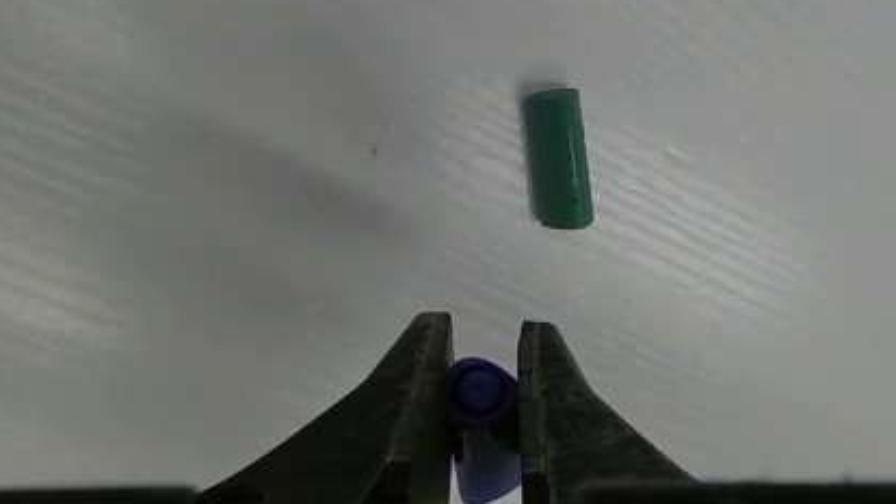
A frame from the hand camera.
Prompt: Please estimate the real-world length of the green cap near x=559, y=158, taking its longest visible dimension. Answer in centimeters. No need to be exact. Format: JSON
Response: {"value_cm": 3}

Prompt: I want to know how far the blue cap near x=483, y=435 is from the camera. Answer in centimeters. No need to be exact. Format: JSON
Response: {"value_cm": 13}

